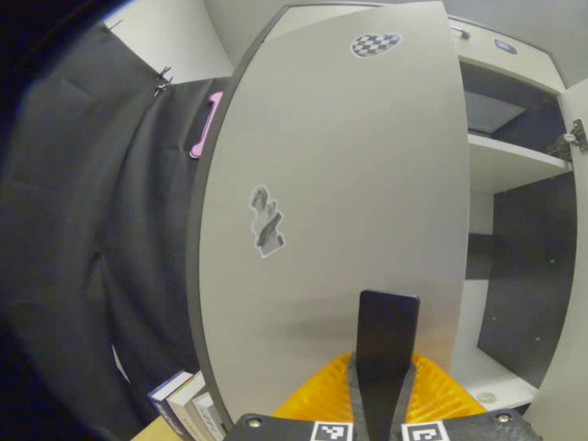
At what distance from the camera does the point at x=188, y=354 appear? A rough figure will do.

0.76 m.

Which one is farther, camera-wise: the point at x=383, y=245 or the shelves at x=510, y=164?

The shelves at x=510, y=164 lies farther out.

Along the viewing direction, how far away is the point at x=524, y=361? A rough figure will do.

It's about 0.27 m away.

